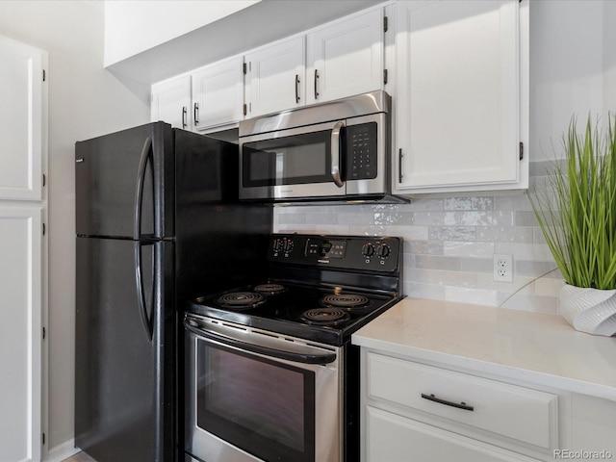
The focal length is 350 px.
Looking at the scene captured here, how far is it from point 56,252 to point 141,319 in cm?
80

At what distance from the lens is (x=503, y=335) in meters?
1.15

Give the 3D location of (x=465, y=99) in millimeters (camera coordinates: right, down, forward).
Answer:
(578, -483, 1292)

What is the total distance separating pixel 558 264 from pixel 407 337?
0.65m

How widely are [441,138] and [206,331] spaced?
120 cm

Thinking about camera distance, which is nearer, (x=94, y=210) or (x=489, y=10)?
(x=489, y=10)

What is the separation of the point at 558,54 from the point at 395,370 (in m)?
1.37

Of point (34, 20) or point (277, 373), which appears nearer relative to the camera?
point (277, 373)

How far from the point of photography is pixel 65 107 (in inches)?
75.7

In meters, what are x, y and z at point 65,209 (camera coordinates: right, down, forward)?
(-1.32, -0.12, 1.91)

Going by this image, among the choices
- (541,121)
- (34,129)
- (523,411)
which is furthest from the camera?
(34,129)

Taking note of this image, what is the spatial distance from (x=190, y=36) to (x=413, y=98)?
1129 mm

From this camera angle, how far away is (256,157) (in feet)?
5.69

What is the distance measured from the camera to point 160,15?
5.89 ft

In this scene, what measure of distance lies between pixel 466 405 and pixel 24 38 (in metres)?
2.50

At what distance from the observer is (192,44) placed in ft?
5.90

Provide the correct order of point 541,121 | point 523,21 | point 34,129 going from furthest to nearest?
point 34,129, point 541,121, point 523,21

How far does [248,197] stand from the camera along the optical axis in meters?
1.75

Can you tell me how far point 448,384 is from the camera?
3.32ft

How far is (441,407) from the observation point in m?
1.02

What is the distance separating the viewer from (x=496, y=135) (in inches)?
48.8

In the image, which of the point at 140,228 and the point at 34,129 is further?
the point at 34,129

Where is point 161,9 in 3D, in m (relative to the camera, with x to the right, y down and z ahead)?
(-0.75, -1.13, 1.79)
